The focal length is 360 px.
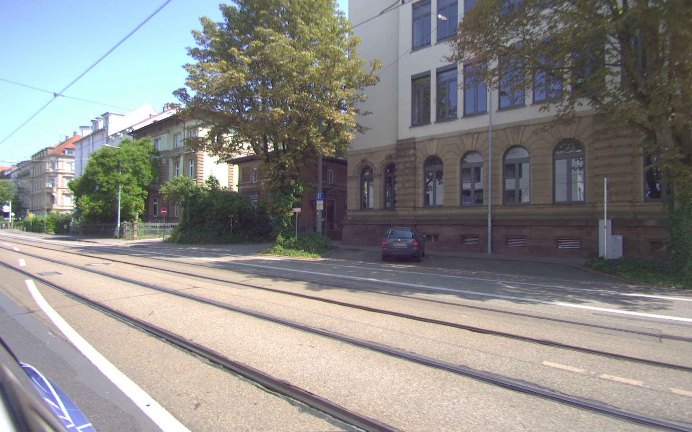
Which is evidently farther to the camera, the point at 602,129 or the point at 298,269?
the point at 602,129

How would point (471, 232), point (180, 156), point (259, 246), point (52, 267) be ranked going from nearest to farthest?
point (52, 267), point (471, 232), point (259, 246), point (180, 156)

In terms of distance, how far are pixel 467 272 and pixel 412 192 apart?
10289 mm

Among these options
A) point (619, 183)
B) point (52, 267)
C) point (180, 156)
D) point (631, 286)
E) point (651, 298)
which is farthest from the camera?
point (180, 156)

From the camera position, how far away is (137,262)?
1312 centimetres

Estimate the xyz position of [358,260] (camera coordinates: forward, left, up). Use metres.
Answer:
(15.63, -0.78, -1.92)

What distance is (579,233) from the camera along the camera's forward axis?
1591cm

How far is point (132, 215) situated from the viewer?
38.0m

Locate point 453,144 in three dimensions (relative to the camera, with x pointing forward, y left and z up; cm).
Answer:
(1986, -622, 376)

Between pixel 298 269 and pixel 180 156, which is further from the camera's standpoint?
pixel 180 156

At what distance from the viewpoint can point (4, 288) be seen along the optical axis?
757cm

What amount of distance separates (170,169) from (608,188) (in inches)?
1599

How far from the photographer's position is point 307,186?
20231mm

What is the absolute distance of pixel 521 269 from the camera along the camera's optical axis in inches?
483

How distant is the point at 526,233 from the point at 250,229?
18.5m

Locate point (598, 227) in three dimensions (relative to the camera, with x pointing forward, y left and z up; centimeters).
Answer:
(1545, -1108, -52)

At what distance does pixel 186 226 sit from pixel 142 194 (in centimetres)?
1764

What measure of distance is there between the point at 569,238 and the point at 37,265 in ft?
68.8

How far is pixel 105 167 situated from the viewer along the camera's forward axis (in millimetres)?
34368

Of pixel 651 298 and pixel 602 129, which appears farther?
pixel 602 129

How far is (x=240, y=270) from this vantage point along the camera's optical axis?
36.6 ft

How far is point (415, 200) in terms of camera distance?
21200 millimetres

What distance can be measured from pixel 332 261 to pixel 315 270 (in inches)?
143
